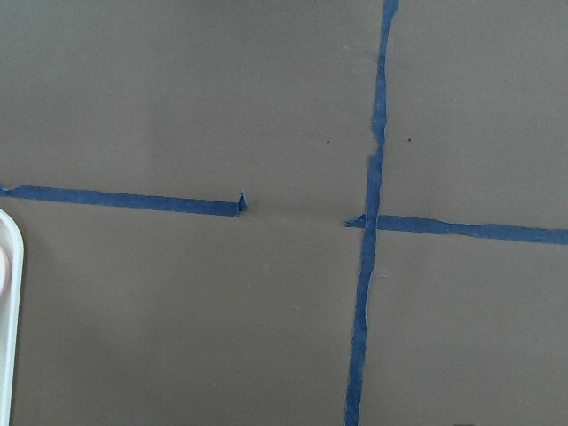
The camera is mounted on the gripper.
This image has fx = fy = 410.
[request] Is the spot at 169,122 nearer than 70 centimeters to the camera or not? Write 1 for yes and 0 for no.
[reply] 1
